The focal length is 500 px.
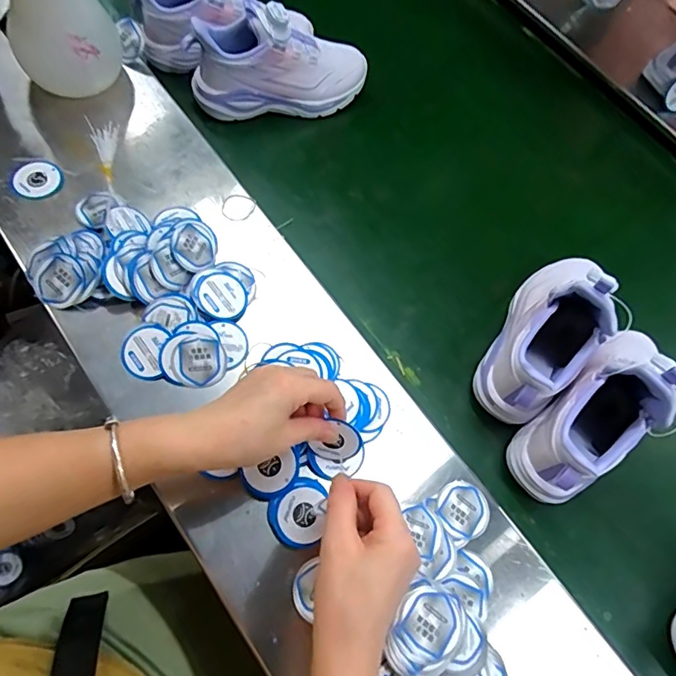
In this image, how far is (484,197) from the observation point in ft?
2.047

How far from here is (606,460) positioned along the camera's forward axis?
0.439m

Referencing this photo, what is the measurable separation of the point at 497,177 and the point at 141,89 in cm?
44.8

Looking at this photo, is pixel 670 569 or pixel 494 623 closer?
pixel 494 623

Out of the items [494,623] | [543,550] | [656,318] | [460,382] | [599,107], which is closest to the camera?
[494,623]

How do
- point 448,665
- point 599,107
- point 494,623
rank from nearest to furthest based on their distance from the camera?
1. point 448,665
2. point 494,623
3. point 599,107

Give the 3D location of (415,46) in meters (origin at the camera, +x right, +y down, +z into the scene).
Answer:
(0.110, -0.414, 0.703)

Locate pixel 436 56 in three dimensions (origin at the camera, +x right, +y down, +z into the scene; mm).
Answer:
(139, -397, 698)

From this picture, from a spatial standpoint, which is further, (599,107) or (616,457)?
(599,107)

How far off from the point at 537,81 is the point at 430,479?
1.951 feet

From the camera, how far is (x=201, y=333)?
460 mm

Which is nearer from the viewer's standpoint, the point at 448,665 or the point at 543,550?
the point at 448,665

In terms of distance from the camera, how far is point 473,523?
44.0cm

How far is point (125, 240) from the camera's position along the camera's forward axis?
18.88 inches

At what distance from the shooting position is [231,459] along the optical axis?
0.346m

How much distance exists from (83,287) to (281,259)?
191mm

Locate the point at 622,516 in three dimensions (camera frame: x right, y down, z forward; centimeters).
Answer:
(27.7, 17.4, 48.2)

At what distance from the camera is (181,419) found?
13.84 inches

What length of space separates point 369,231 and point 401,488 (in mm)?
294

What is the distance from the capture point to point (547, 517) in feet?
1.562

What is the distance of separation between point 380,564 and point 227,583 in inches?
9.77

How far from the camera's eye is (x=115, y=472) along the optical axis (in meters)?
0.337

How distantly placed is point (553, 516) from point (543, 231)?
1.128 feet
